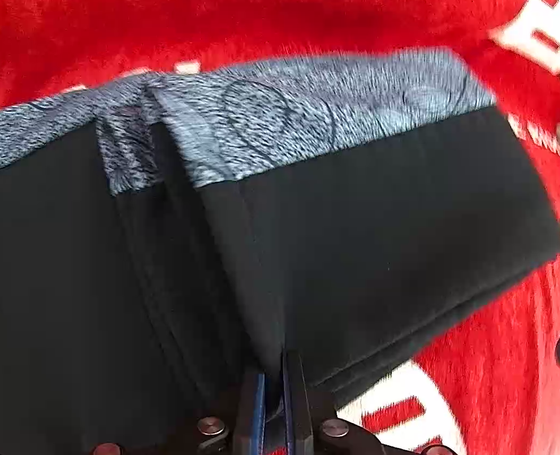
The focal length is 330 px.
Give me the depth of the spot at pixel [426, 200]. Round it.
~0.14 m

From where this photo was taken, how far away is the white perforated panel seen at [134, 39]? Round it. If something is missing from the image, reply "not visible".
not visible

Where in the image do you see the blue-grey patterned waistband, and how far from the camera (in metres)? If something is missing from the image, reply "not visible".
[298, 118], 0.14 m

